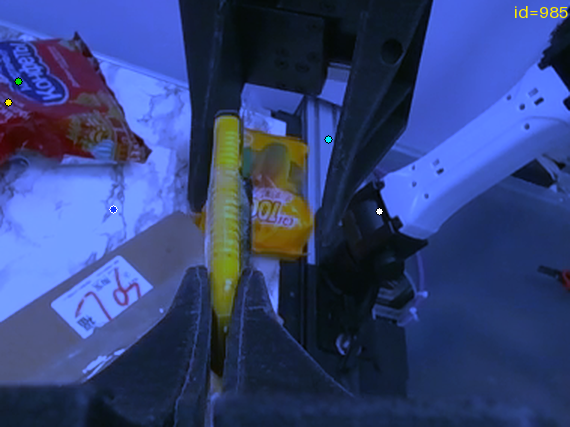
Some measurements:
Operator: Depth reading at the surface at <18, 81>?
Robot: 61.7 centimetres
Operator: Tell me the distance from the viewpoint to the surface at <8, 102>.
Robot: 57.1 centimetres
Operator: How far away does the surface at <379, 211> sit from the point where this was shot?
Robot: 60.7 centimetres
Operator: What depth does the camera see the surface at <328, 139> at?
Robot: 86.5 centimetres
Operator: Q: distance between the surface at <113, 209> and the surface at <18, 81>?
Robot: 17.1 centimetres
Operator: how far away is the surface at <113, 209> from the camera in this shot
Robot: 64.3 centimetres
